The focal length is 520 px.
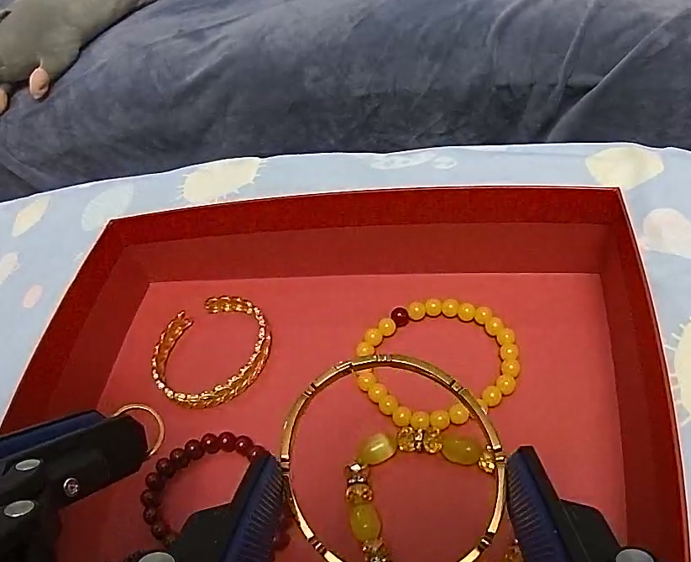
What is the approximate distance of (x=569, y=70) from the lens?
59.3 cm

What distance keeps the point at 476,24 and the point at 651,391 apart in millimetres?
605

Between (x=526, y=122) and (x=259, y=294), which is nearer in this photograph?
(x=259, y=294)

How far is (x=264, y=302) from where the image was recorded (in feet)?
0.815

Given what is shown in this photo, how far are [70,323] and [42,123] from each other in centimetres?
81.7

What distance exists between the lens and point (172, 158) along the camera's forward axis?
0.814m

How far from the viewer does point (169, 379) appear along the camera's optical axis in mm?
232

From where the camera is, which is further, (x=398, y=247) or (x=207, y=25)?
(x=207, y=25)

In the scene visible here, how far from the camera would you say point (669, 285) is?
20.2 cm

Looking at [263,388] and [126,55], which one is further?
[126,55]

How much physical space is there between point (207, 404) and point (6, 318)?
200mm

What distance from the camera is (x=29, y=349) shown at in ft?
0.909

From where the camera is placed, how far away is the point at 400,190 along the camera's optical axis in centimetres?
20.8

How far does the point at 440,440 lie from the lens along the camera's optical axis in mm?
179

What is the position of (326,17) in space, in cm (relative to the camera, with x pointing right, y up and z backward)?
(-3.4, 37.5, -67.4)

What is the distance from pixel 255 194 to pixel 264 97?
46.1cm

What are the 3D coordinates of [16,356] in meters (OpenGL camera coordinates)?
(-0.206, -0.041, -0.275)
